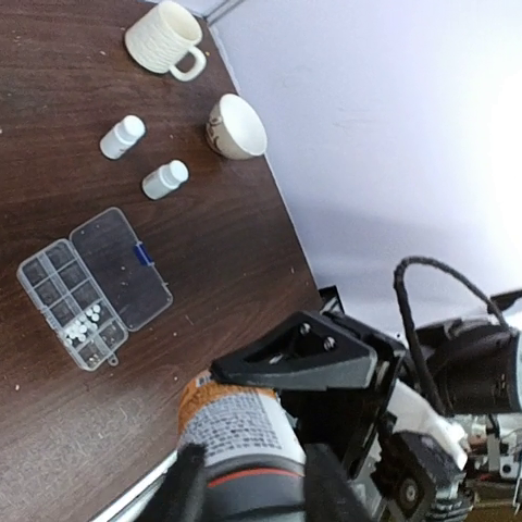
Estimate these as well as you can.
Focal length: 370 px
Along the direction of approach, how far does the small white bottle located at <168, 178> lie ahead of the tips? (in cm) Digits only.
38.3
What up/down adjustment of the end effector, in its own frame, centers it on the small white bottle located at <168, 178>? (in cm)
1.2 up
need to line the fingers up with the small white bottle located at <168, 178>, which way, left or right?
left
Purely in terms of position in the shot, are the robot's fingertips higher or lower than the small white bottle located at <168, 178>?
lower
